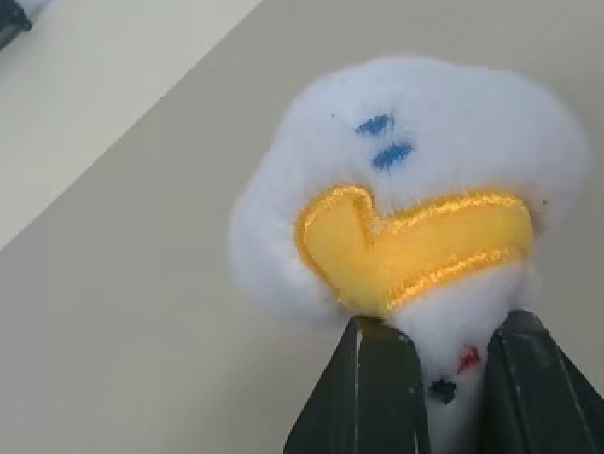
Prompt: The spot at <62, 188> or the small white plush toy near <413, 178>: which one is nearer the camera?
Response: The small white plush toy near <413, 178>.

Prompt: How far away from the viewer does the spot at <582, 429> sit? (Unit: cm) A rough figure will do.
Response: 7 centimeters.

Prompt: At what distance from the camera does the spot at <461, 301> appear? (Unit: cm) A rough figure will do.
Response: 8 centimeters.

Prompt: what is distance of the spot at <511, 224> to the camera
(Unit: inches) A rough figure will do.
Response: 3 inches.

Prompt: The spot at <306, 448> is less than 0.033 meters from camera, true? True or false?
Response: False.

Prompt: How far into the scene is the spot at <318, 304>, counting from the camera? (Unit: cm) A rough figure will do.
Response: 9 centimeters.

